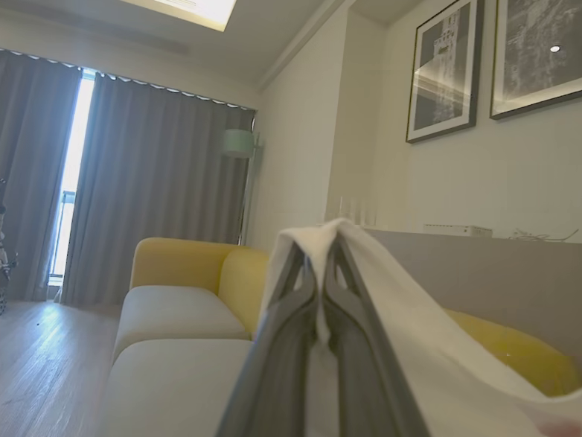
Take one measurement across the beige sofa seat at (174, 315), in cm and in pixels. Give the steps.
True size ≈ 56.7 cm
Opposite edges: (119, 324), (227, 307)
Size in the image = √((227 - 119)² + (324 - 307)²) = 109 px
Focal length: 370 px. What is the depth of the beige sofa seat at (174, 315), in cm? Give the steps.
Depth = focal length · true size / size in the image = 370 · 56.7 / 109 = 192.5 cm
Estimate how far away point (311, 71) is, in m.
2.53
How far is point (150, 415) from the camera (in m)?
0.85
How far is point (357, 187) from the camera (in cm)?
207.4
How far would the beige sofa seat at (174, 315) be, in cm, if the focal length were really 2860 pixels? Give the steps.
Depth = focal length · true size / size in the image = 2860 · 56.7 / 109 = 1487.7 cm
